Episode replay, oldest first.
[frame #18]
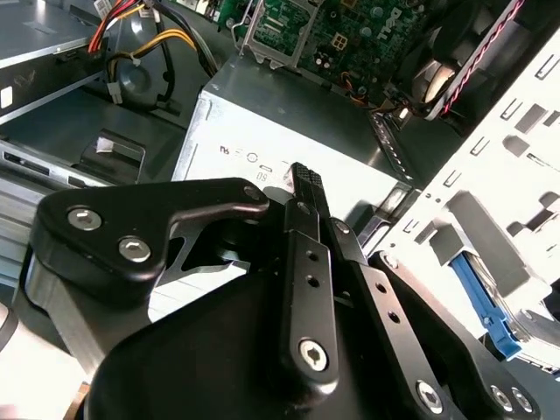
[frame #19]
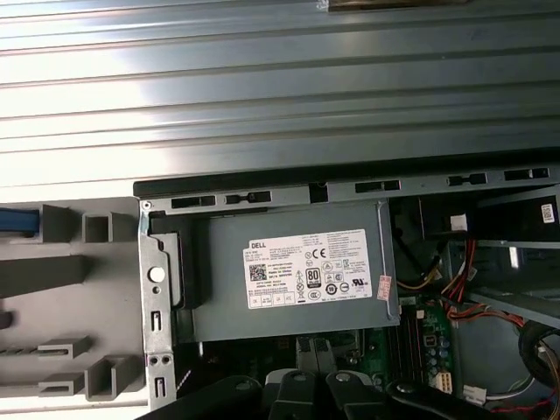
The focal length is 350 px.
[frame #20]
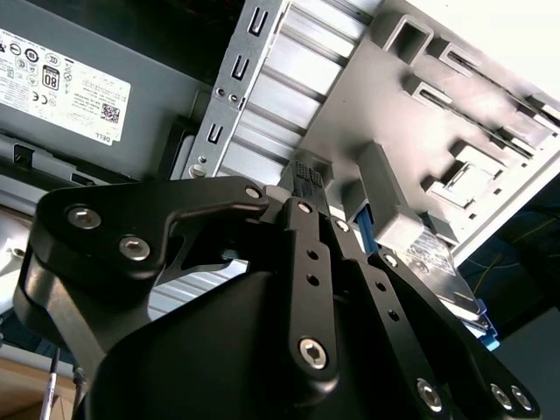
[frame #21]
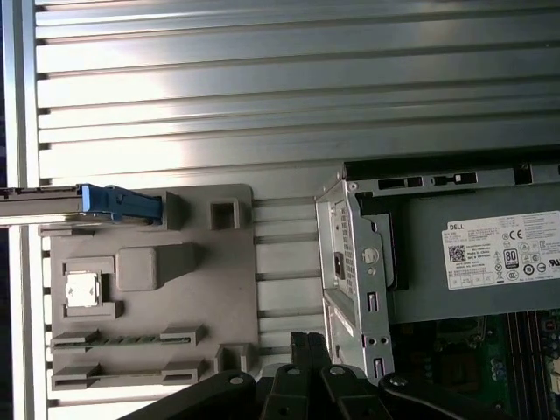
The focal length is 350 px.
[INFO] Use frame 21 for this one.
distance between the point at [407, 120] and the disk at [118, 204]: 30.5 centimetres
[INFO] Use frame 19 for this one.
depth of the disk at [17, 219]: 31.2 centimetres
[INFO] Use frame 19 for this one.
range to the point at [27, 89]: 39.1 centimetres
